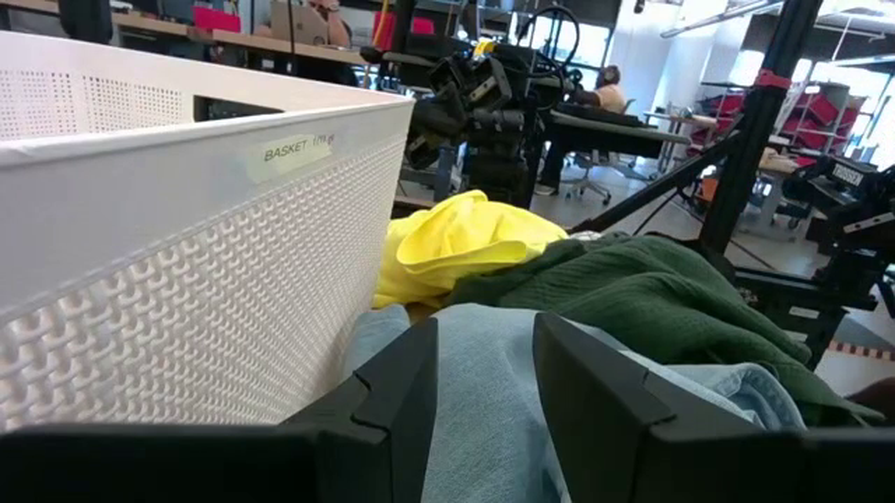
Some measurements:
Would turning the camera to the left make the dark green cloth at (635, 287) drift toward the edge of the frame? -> yes
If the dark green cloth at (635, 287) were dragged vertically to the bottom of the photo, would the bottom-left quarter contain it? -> no
